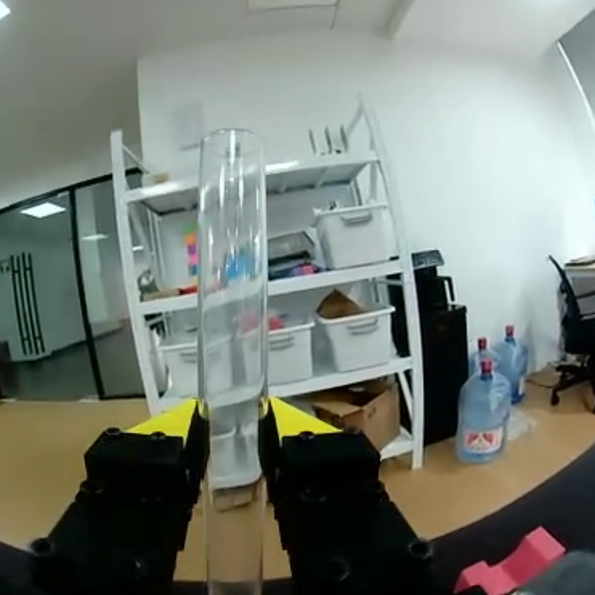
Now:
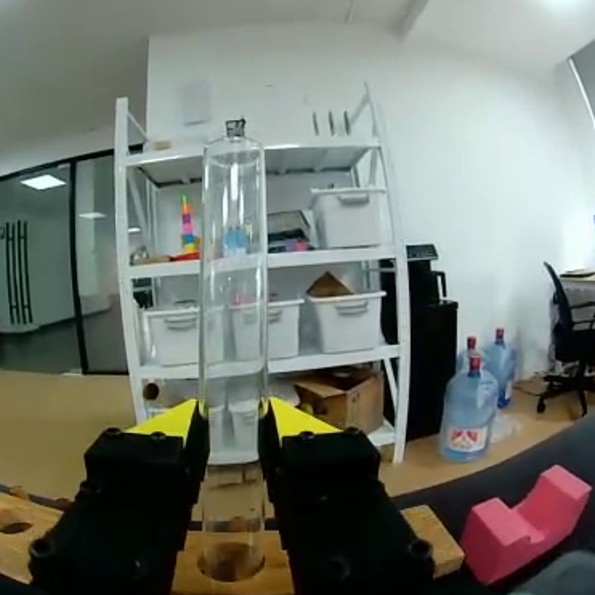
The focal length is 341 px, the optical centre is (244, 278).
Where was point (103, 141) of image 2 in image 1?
[100, 168]
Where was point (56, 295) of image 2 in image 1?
[67, 323]
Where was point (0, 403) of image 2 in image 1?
[20, 435]
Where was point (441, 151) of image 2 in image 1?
[439, 153]
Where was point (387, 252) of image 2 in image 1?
[393, 268]
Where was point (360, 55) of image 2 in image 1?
[350, 62]
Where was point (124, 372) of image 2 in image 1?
[140, 396]
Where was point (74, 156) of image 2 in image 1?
[72, 184]
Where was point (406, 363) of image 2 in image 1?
[419, 373]
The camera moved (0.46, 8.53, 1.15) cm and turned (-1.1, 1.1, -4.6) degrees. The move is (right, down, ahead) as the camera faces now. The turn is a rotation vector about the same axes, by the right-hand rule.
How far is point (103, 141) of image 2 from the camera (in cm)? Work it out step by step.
Match in image 1: (100, 168)
Lens distortion: too large to triangulate
Depth by eye ≈ 298.7 cm
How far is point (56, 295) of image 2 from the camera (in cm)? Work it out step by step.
Match in image 1: (67, 323)
Lens distortion: too large to triangulate
Depth by eye ≈ 315.3 cm
